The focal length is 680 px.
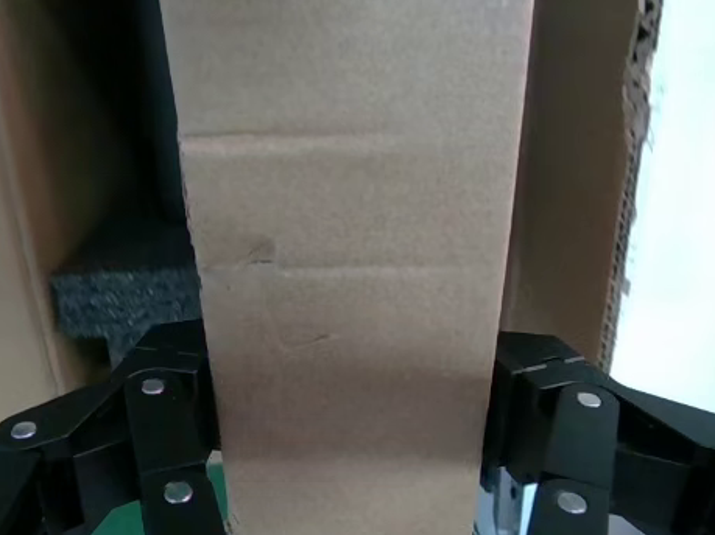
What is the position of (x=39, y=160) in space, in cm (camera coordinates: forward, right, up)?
(37.5, -18.2, 6.1)

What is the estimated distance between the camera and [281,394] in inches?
5.09

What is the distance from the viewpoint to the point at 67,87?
42.2 centimetres

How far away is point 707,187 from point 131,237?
1.242 feet

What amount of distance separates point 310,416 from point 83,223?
0.356m

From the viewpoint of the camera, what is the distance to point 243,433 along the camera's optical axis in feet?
0.434

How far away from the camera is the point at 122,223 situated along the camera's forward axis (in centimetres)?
47.5

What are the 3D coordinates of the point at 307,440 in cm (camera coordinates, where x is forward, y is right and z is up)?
(13.4, -1.0, -3.5)

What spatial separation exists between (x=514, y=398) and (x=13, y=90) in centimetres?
32.0

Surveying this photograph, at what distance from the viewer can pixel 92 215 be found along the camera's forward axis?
0.455m

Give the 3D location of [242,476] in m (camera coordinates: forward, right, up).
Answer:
(0.137, -0.024, -0.043)

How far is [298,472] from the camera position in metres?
0.137

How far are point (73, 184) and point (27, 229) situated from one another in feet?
0.241

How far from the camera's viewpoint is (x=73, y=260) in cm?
40.1

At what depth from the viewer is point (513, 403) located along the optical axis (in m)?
0.136

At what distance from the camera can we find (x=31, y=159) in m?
0.365
